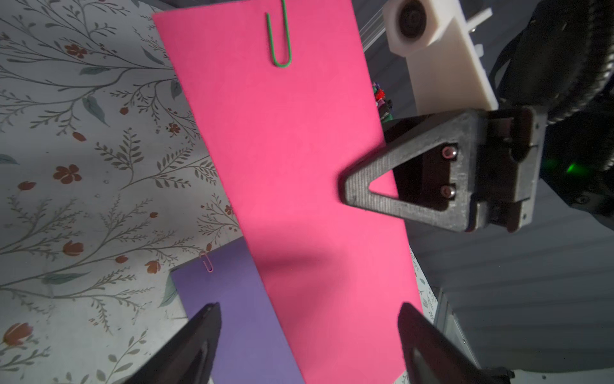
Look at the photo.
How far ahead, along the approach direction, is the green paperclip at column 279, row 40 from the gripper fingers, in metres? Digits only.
0.049
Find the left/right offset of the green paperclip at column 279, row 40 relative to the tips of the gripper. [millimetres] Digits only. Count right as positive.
-12
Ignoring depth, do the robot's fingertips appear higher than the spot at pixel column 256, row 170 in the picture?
no
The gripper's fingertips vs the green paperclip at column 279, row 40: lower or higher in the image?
lower
